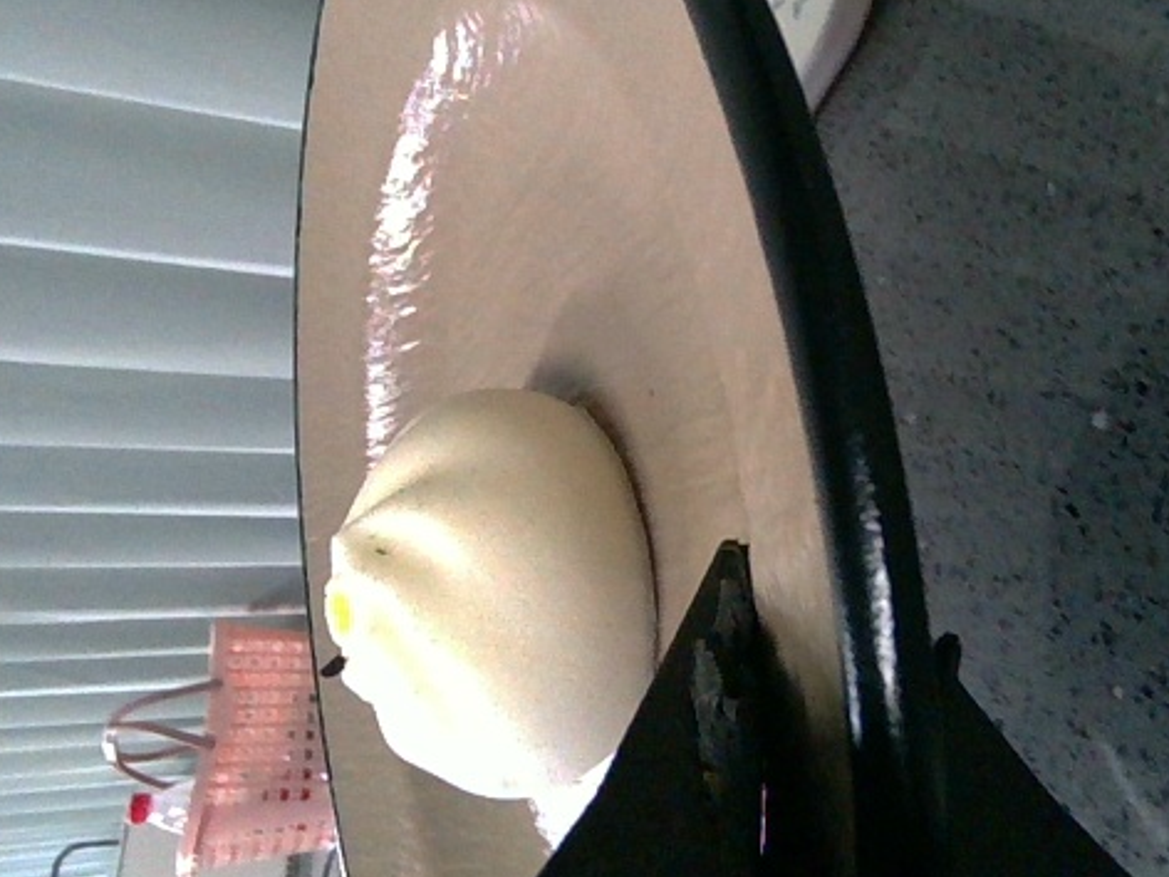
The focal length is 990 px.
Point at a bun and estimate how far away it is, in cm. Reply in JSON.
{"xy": [489, 583], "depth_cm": 13.4}
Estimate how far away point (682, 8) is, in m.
0.076
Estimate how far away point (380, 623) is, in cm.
13.8
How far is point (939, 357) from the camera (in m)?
0.225
